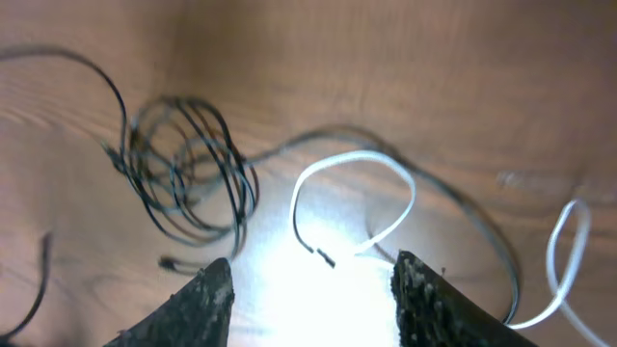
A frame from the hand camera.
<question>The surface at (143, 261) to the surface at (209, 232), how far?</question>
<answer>11.8 cm</answer>
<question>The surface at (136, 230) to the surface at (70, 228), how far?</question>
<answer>12.4 cm</answer>
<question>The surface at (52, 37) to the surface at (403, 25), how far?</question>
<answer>44.6 cm</answer>
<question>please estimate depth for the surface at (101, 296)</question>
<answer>44.5 cm</answer>
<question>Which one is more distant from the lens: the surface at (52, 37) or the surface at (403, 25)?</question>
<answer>The surface at (52, 37)</answer>
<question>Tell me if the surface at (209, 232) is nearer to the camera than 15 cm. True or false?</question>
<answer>False</answer>
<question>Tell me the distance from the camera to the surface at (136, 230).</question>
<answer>40.8 cm</answer>
